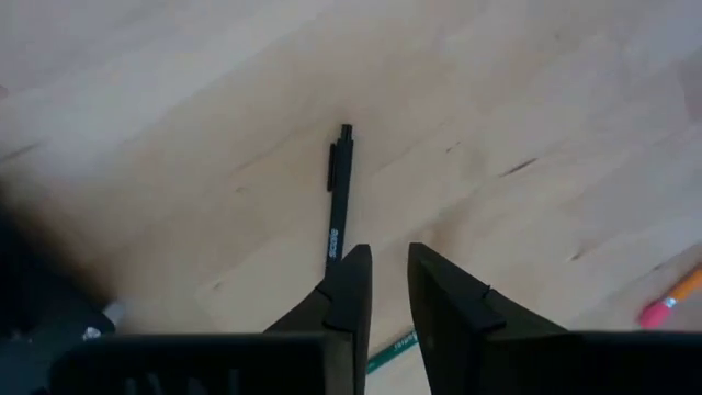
Based on this wrist cam shot, is the black pen at x=337, y=198 left of where the TCP is now? Reply YES or NO.
Answer: YES
Along the line the hand is pointing, how far ahead of the fingertips does the black pen at x=337, y=198 lie? (in cm) No need to be exact. Don't use digits.
Answer: eleven centimetres
